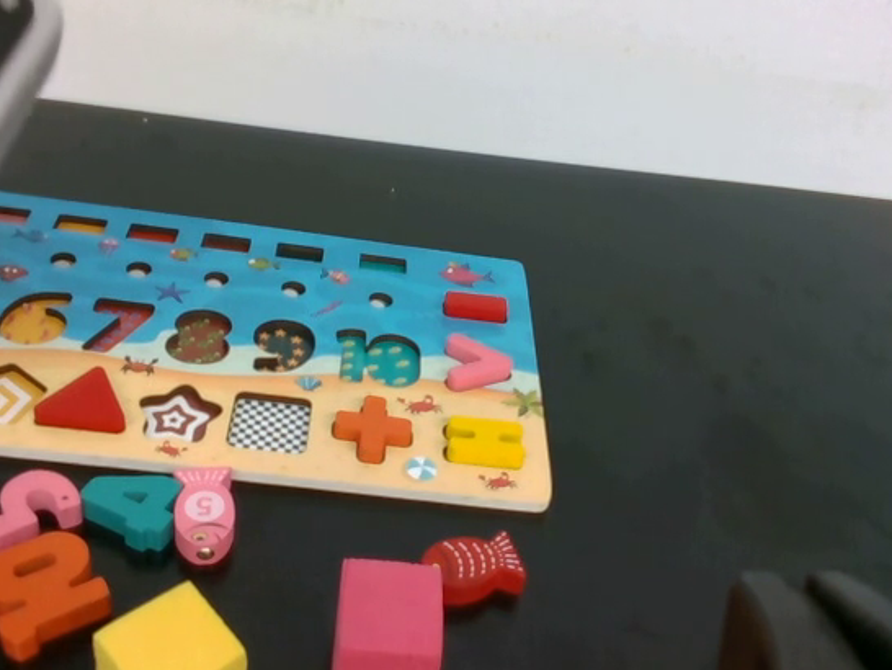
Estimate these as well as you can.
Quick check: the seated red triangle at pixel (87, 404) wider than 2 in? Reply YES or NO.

NO

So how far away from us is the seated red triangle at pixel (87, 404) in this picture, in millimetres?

365 mm

